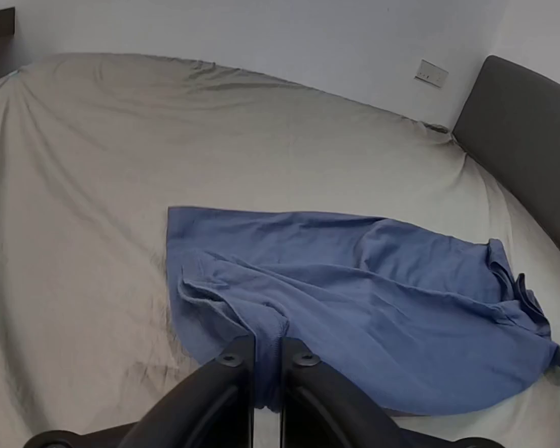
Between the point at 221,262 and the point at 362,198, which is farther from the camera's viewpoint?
the point at 362,198

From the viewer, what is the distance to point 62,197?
0.34 metres

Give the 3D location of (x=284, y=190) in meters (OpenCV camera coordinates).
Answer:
(0.008, -0.059, 0.499)

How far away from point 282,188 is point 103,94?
1.855 feet

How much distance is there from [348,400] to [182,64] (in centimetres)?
118.6

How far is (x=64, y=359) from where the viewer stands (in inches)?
7.83

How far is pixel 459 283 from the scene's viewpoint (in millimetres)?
410

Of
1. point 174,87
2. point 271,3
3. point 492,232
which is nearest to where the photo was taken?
point 492,232

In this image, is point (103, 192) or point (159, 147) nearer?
point (103, 192)

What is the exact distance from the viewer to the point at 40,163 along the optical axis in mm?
372

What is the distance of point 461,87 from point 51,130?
1.65 meters

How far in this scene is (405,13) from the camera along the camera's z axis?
0.95 meters

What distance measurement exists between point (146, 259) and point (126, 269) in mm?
29

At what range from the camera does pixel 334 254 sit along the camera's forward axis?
39.3cm

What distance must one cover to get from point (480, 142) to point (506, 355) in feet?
3.83

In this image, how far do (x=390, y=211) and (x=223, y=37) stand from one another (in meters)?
0.95

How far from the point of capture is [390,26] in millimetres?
990

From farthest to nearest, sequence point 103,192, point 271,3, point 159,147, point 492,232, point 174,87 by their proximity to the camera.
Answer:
point 271,3 → point 174,87 → point 492,232 → point 159,147 → point 103,192

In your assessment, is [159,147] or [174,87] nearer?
[159,147]

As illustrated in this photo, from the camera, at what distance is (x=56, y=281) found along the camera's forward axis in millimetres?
251

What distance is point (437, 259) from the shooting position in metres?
0.44

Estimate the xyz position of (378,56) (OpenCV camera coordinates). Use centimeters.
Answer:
(43.7, -72.8, 108.1)

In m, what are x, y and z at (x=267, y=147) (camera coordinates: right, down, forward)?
(-0.026, -0.164, 0.603)
